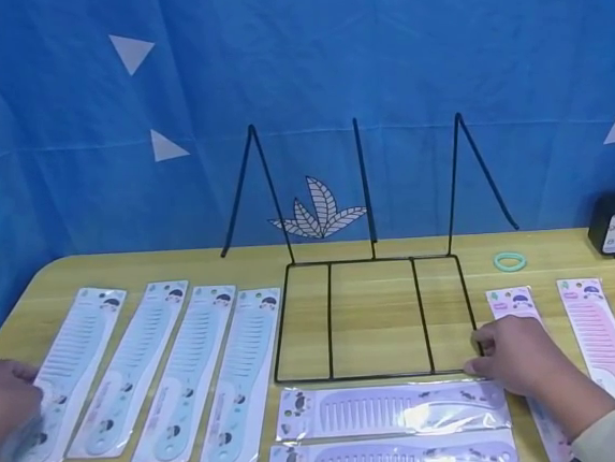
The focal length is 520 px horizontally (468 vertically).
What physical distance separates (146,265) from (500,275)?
53.3 cm

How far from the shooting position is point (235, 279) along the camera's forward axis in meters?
0.804

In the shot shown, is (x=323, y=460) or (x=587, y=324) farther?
(x=587, y=324)

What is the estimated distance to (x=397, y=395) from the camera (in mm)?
619

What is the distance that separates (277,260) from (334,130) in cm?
24.4

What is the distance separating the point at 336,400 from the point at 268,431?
81mm

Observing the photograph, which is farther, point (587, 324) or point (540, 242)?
point (540, 242)

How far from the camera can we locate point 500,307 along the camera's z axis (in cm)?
69.4

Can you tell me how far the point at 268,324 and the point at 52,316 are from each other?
29.5 centimetres

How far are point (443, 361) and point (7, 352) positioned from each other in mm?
546

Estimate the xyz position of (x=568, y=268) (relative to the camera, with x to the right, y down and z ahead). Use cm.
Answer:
(38.2, 6.3, 72.4)

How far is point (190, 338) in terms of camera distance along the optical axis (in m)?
0.725

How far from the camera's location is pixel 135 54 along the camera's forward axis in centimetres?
64.6

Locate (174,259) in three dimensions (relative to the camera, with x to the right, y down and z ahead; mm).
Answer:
(-201, 46, 859)

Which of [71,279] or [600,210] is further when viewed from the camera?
[71,279]

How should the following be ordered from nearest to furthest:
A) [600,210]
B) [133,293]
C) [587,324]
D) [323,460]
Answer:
[323,460], [587,324], [600,210], [133,293]

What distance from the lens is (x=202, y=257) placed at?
85.2 centimetres

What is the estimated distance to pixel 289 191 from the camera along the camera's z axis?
2.532 feet

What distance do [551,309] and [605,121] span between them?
298 millimetres

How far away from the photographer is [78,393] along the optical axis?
682mm

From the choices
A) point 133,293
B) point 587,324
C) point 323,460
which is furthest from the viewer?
point 133,293

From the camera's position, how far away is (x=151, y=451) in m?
0.619

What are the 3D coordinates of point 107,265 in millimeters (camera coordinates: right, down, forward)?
(-297, 55, 858)
